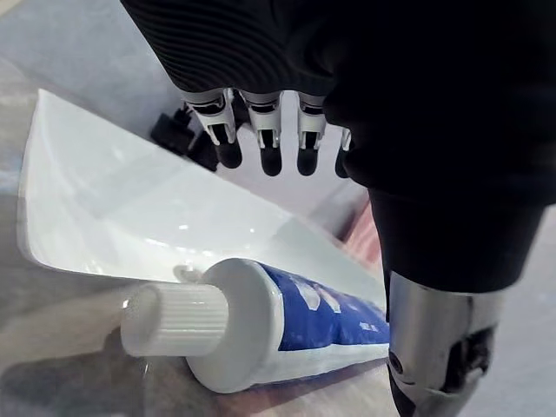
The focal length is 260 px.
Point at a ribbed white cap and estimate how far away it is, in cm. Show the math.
Pixel: (170, 319)
Edge pixels: (174, 284), (174, 355)
Apparent size = 355 - 284 = 71 px
True size: about 1.6 cm
Distance = focal length * true size / apparent size = 260 * 1.6 / 71 = 5.9 cm
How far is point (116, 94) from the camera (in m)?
0.369
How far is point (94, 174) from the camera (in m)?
0.296
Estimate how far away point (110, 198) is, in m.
0.311
